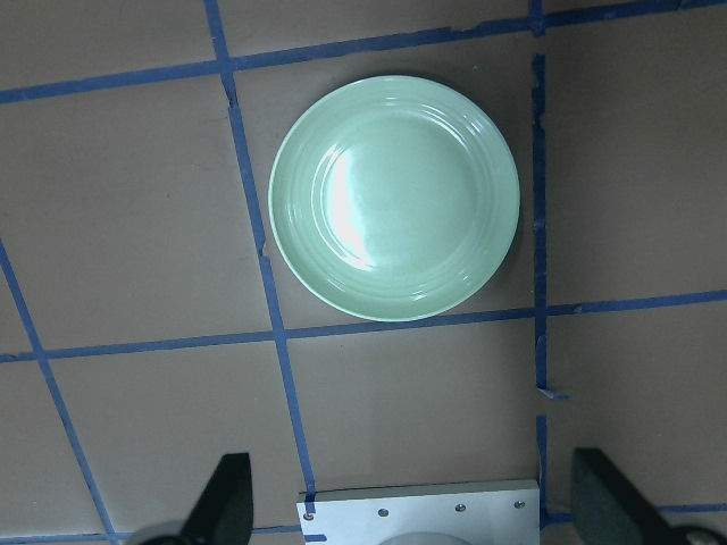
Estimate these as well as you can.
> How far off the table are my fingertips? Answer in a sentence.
The tips are 303mm up.
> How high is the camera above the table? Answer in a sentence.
The camera is at 432mm.
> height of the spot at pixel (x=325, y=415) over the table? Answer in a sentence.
Its height is 0mm.
